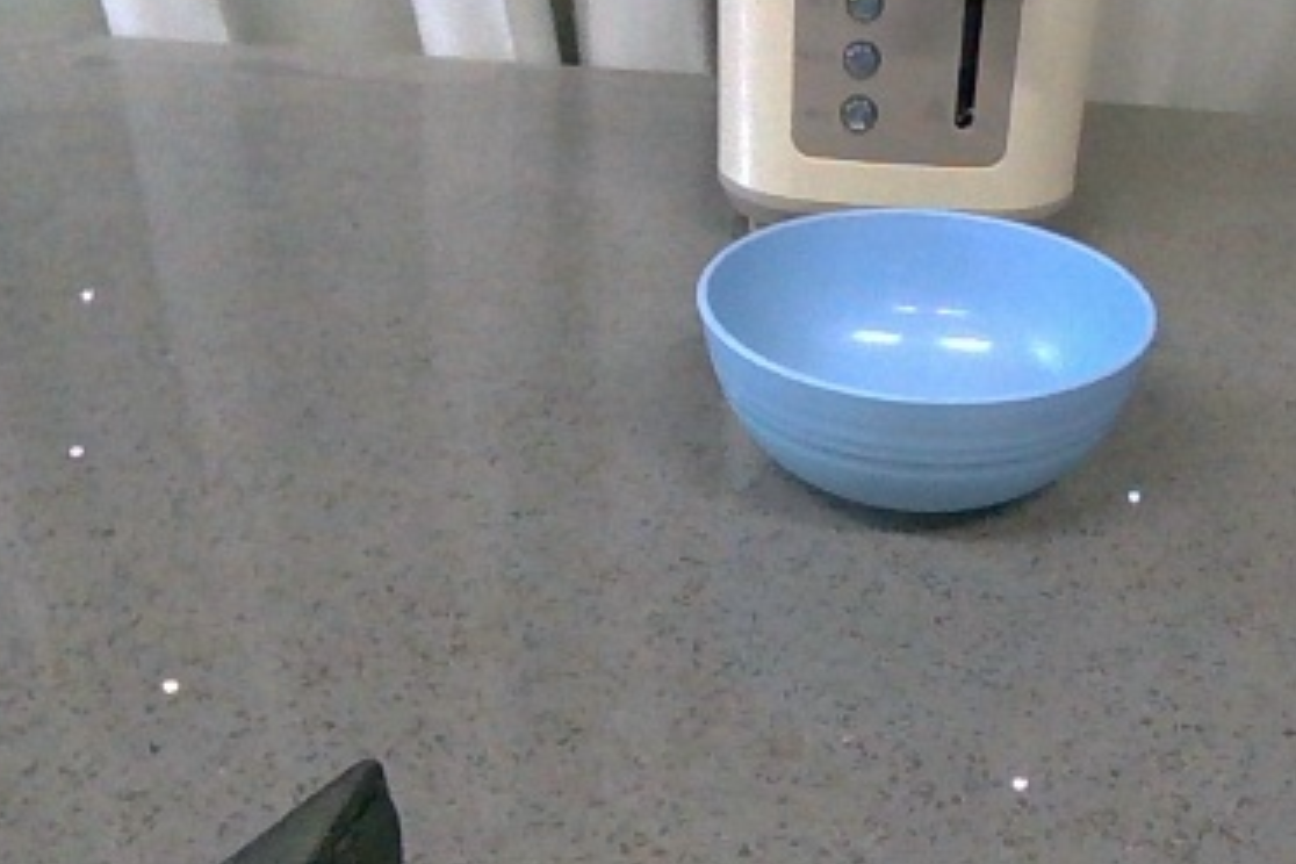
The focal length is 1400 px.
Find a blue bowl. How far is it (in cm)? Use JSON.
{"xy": [924, 360], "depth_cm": 48.2}
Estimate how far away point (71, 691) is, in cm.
33.4
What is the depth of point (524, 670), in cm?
34.9
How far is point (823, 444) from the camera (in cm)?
38.7
